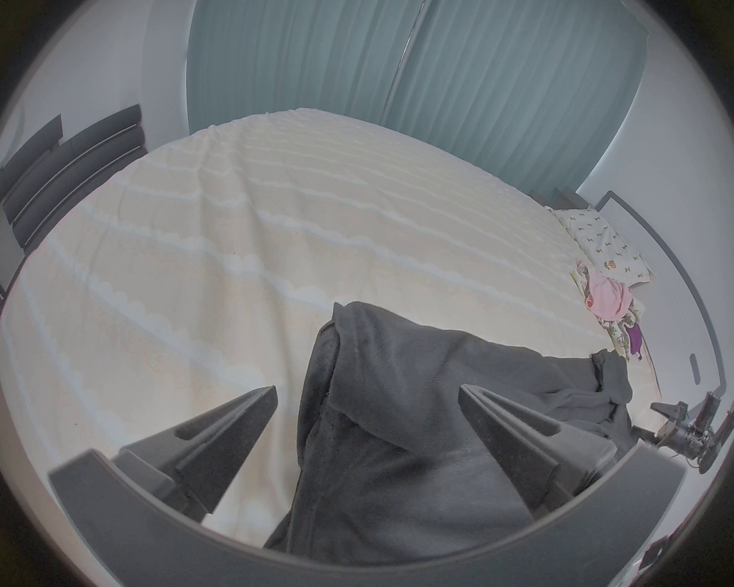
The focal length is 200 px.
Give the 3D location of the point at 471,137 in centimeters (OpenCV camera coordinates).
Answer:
(71.1, -105.9, 102.3)

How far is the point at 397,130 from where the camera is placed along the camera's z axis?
109.0 centimetres

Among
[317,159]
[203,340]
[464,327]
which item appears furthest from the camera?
[317,159]

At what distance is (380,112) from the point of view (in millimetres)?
998

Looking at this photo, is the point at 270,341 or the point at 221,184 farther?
the point at 221,184

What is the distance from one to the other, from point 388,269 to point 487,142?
1.544m

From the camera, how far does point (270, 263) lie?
153mm

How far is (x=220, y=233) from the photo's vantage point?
0.159 metres

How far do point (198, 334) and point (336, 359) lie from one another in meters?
0.096

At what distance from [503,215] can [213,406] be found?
64.4 cm

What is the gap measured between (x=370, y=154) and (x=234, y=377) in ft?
1.688

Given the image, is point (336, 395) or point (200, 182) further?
point (200, 182)

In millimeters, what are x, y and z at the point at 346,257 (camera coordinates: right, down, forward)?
(-18, -33, 182)

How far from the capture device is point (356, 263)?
0.182 m

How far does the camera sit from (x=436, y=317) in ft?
0.570

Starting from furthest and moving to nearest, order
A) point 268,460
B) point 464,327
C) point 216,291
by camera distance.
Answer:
point 464,327
point 216,291
point 268,460

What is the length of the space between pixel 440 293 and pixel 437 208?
0.657ft

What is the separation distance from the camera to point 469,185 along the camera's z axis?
0.519 metres

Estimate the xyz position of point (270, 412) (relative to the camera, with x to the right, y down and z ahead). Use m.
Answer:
(-0.046, 0.058, 0.083)

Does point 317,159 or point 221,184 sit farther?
point 317,159

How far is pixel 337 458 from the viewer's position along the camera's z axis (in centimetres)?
8.0

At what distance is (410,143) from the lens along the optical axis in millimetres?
709

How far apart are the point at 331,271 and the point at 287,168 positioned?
23.0 centimetres
